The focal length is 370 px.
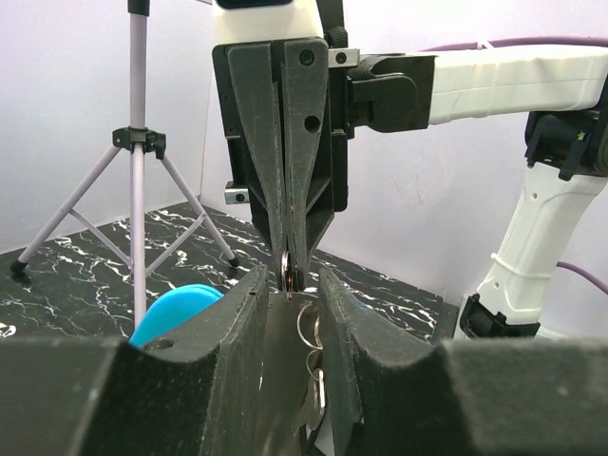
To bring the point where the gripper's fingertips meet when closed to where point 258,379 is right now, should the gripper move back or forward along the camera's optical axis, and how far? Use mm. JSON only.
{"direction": "back", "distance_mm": 24}

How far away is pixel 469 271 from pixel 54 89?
2.829 feet

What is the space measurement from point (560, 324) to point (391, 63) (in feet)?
2.353

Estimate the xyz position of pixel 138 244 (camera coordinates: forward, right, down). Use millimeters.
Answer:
(457, -196, 17)

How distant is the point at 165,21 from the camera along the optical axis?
2.567 ft

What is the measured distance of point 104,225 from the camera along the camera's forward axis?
2.674ft

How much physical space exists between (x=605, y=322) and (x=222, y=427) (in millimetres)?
878

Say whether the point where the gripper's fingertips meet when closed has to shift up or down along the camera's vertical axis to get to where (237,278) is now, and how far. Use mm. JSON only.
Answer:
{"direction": "down", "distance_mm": 73}

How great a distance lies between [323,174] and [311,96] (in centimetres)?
4.8

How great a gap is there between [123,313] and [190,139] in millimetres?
554

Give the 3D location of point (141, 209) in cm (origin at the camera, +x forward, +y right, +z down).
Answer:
(47.0, -19.8, -2.7)

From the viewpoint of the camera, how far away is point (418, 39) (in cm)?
68.8

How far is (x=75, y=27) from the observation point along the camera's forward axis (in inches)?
24.86

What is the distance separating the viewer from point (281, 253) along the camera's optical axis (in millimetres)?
170

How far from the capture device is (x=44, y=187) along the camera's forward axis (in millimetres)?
679

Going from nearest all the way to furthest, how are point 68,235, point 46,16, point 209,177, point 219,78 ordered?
point 219,78 → point 46,16 → point 68,235 → point 209,177

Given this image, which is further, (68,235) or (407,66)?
(68,235)

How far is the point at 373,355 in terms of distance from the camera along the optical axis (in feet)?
0.204

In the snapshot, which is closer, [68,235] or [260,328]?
[260,328]

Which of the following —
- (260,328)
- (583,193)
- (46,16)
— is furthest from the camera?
(46,16)

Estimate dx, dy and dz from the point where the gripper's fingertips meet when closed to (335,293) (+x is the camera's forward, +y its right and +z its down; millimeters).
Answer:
(-38, 13, 0)

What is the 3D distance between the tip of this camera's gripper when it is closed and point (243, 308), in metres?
0.052

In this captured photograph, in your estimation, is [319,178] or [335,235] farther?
[335,235]

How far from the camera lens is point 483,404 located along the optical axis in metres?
0.031

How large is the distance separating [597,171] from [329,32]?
1.010 ft

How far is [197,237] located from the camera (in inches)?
32.89

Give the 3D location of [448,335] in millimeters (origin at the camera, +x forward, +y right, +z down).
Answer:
(670, 275, 189)
